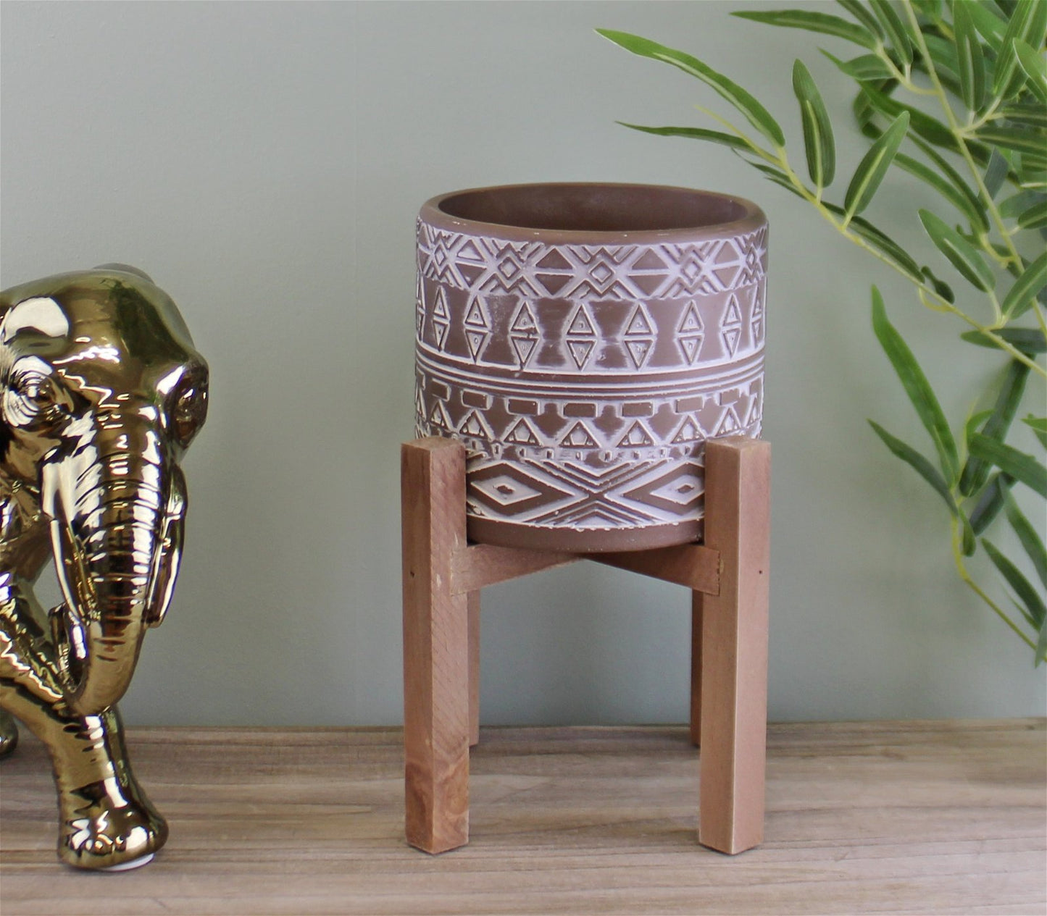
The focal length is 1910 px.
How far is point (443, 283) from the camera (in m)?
0.701
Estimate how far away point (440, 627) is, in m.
0.716
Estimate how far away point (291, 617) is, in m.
0.873
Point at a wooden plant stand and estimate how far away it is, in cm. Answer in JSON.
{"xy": [687, 565], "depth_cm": 72.3}
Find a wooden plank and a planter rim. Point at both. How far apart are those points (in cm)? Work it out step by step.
Wooden plank: pixel (736, 647), depth ≈ 71.3 cm
Planter rim: pixel (598, 237), depth ≈ 67.3 cm
Offset in the image plane ≈ 15.8 cm
Depth offset = 71.3 − 67.3 = 4.0 cm
Distance = √(offset in the image plane² + depth offset²) = √(15.8² + 4.0²) = 16.3 cm
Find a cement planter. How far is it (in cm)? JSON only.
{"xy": [588, 354], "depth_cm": 68.1}
